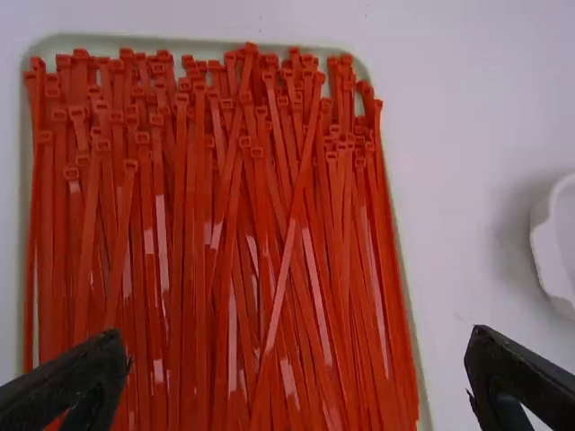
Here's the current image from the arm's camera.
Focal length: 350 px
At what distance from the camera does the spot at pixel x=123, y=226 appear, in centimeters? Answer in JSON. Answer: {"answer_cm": 22.5}
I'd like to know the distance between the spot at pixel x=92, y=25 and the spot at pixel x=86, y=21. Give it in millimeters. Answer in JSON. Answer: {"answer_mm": 5}
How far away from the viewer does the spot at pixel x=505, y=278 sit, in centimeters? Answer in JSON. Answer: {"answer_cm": 31.2}
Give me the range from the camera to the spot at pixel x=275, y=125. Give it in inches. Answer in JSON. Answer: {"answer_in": 10.4}
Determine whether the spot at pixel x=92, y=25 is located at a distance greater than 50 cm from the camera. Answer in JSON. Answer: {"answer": false}
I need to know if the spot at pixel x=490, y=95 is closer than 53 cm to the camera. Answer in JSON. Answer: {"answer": true}
